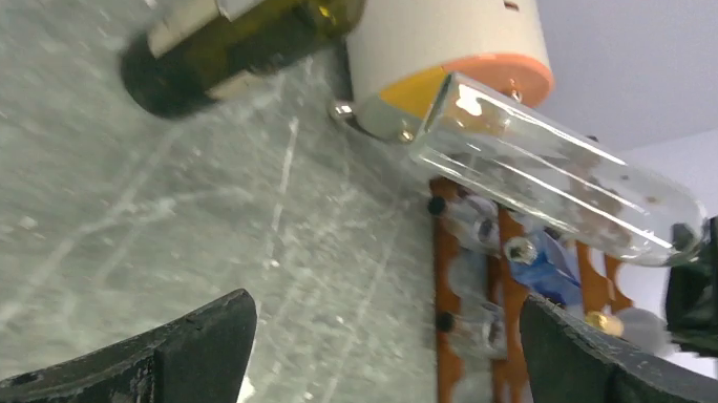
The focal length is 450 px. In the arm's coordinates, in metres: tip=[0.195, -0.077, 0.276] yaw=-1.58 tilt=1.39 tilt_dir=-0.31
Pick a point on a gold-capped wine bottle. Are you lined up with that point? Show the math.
Gold-capped wine bottle: at (231, 35)
Going straight down, the gripper lands at: (42, 344)
Gap right in the image ≈ 0.013 m
Gap up in the image ≈ 0.193 m
Image right, in the arm's axes = (cos(yaw), sin(yaw)) = (cos(-1.58), sin(-1.58)) = (-0.009, -1.000)
Image up, in the arm's axes = (-sin(yaw), cos(yaw)) = (1.000, -0.009)
Move = gap right · image right + gap up · image up = 0.013 · (-0.009, -1.000) + 0.193 · (1.000, -0.009) = (0.193, -0.015) m
New position = tip + move = (0.195, -0.077) + (0.193, -0.015) = (0.388, -0.092) m
Length of the move = √(0.193² + (-0.015)²) = 0.194 m
Lined up (within 0.02 m)? 0.194 ≥ 0.02, so no
